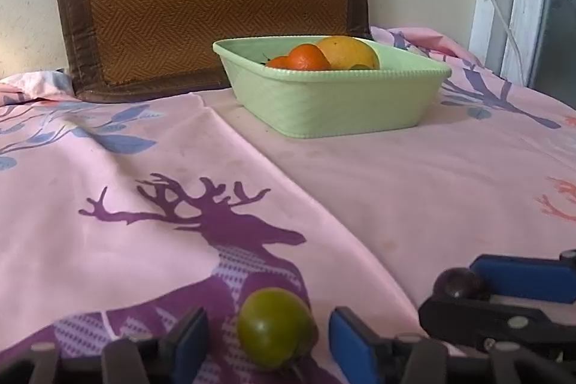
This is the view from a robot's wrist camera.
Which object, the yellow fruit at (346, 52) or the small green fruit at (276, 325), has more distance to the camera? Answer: yellow fruit
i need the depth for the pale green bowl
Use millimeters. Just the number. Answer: 304
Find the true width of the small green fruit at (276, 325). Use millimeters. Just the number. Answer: 26
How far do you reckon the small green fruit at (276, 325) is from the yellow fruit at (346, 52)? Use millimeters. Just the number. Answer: 277
